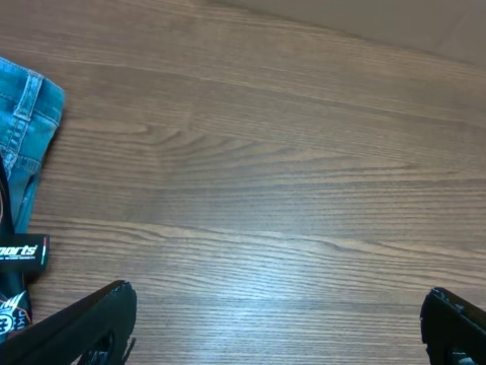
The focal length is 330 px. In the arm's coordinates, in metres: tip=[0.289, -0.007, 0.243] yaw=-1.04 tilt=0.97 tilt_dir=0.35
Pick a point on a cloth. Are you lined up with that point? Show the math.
Cloth: at (20, 99)
Going straight down, the gripper lands at: (209, 338)
Offset right in the picture ~ -0.199 m
Offset up in the picture ~ 0.192 m
Picture right, in the arm's axes = (cos(yaw), sin(yaw)) = (cos(-1.04), sin(-1.04)) = (0.506, -0.862)
Picture up, in the arm's axes = (-sin(yaw), cos(yaw)) = (0.862, 0.506)
Move = offset right * picture right + offset up * picture up = -0.199 * (0.506, -0.862) + 0.192 * (0.862, 0.506) = (0.065, 0.269) m
Goal = tip + move = (0.289, -0.007) + (0.065, 0.269) = (0.354, 0.262) m
Length of the move = sqrt(0.065**2 + 0.269**2) = 0.277 m
Lined up (within 0.02 m)? 0.277 >= 0.02, so no
